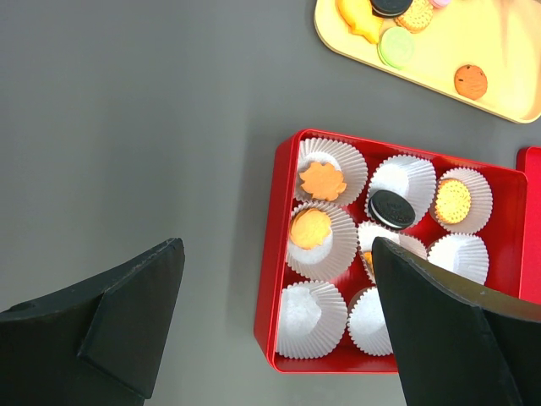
Input: Hey, in this wrist-cam shot, is the white paper cup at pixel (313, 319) down or up from the red box at pixel (502, 236)?
Output: Down.
Input: Would shifting the white paper cup to the right be the way to align it with the stationary gripper?
Output: No.
Input: Which horizontal direction in the frame leads the red box at pixel (502, 236) to the white paper cup?
Output: Left.
